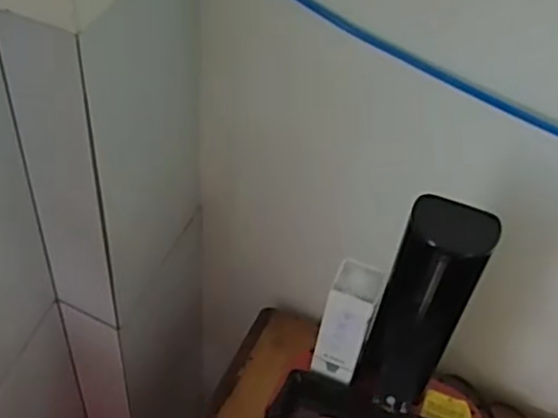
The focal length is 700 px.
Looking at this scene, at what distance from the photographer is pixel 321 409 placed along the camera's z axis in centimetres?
72.7

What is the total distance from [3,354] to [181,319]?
0.328m

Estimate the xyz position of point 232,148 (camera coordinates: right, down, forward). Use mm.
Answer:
(-62, -80, 921)

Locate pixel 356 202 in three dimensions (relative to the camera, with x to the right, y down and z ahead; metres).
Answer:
(0.097, -0.008, 0.876)

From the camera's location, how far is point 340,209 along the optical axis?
2.948ft

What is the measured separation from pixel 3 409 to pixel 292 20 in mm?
549

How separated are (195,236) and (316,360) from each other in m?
0.335

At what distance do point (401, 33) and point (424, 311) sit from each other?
0.281 meters

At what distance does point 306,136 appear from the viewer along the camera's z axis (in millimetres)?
879

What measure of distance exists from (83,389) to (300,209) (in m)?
0.415

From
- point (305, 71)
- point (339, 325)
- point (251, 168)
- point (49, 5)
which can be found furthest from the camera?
point (251, 168)

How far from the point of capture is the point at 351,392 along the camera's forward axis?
735 mm

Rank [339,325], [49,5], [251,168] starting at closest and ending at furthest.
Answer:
[49,5] → [339,325] → [251,168]

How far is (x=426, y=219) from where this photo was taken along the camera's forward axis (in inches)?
22.57

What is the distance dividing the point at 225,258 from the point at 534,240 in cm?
43.1

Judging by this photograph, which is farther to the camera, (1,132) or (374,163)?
(374,163)

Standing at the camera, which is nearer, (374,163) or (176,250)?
(374,163)

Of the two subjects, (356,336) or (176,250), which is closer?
(356,336)

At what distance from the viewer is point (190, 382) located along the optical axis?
1.137 metres

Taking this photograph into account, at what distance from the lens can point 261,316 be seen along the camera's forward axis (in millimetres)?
986

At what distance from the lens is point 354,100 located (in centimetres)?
81.5

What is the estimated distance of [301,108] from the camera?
33.85 inches

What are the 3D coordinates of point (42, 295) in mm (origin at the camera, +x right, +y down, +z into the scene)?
(-278, 101, 809)
